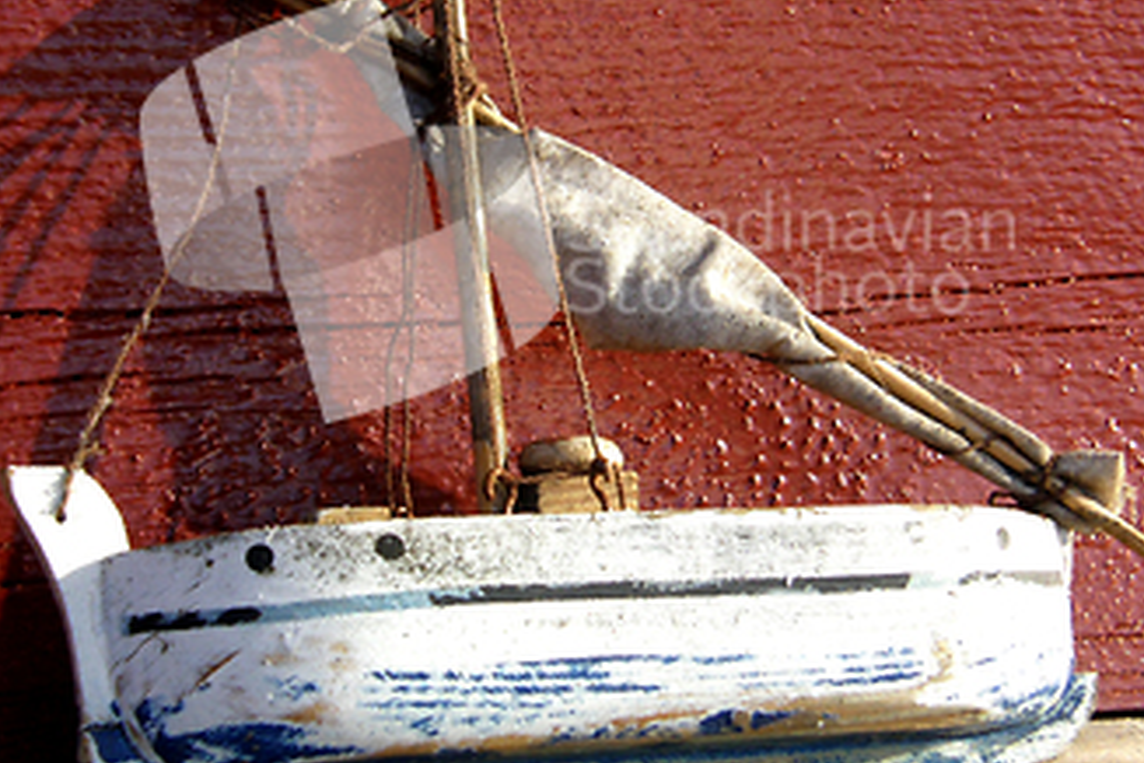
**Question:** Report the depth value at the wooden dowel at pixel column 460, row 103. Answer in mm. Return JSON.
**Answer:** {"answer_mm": 315}

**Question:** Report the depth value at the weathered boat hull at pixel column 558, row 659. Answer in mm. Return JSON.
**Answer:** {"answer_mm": 258}

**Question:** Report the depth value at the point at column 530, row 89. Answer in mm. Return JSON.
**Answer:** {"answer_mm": 339}

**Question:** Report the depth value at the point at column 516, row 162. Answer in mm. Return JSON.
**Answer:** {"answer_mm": 320}

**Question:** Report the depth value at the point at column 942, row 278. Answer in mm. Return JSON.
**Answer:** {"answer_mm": 349}

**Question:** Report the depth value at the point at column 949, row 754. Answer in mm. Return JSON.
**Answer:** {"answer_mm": 282}

